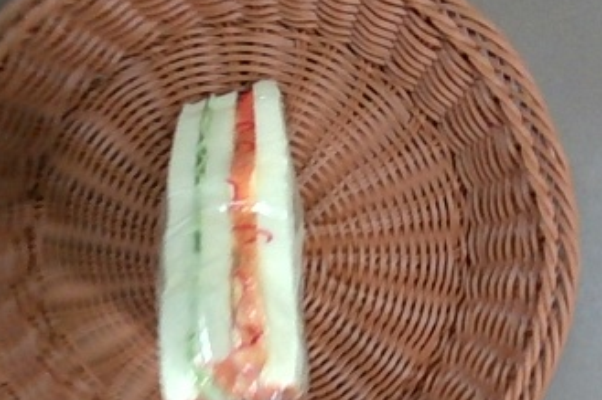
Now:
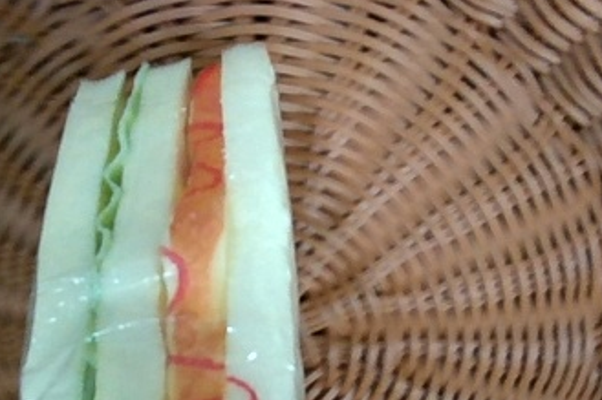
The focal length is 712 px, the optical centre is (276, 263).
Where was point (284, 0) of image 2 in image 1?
[258, 51]
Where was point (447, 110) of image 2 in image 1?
[354, 113]
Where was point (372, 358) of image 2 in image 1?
[314, 265]
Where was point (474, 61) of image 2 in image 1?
[370, 85]
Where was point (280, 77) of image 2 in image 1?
hidden
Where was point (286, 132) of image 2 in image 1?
hidden
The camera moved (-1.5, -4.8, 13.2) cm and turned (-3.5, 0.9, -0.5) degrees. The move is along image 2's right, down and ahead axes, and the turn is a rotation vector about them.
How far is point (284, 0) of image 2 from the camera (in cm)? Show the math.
Match in image 1: (258, 51)
Lens distortion: small
Corrected for the turn = (258, 51) rotated by (3.5, -0.9, 0.5) degrees = (248, 2)
Shift in x = 248 − 284 = -36 px
Pixels from centre = 248 − 276 = -28 px
Depth = (focal length × move right − pixels from centre × move ahead) / shift = (712 × (-1.5) − (-28) × 13.2) / (-36) = (-1068 − (-369.6)) / (-36) = -698.4 / (-36) = 19.4 cm
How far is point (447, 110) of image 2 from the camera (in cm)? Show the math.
Match in image 1: (354, 113)
Lens distortion: small
Corrected for the turn = (354, 113) rotated by (3.5, -0.9, 0.5) degrees = (345, 68)
Shift in x = 345 − 447 = -102 px
Pixels from centre = 345 − 276 = 69 px
Depth = (focal length × move right − pixels from centre × move ahead) / shift = (712 × (-1.5) − 69 × 13.2) / (-102) = (-1068 − 910.8) / (-102) = -1978.8 / (-102) = 19.4 cm
